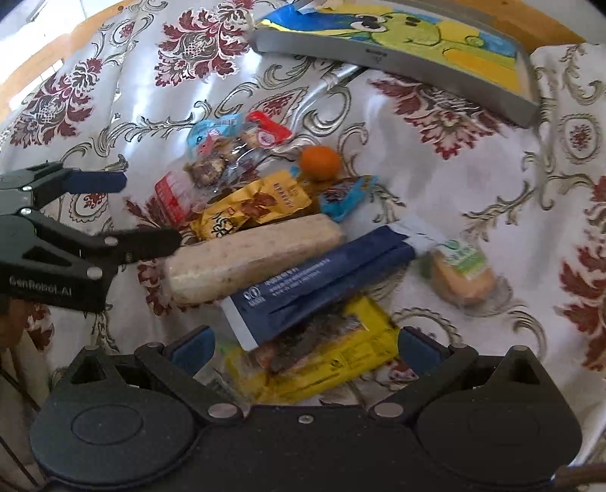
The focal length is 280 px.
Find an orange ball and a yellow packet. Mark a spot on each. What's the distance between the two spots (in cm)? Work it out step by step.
Orange ball: at (320, 163), depth ≈ 24.9 cm
Yellow packet: at (274, 197), depth ≈ 24.5 cm
Difference across the image ≈ 5.3 cm
Depth difference = 24.9 - 24.5 = 0.4 cm
Total distance = √(difference across the image² + depth difference²) = √(5.3² + 0.4²) = 5.3 cm
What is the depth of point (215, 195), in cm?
25.5
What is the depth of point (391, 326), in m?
0.173
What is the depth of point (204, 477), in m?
0.035
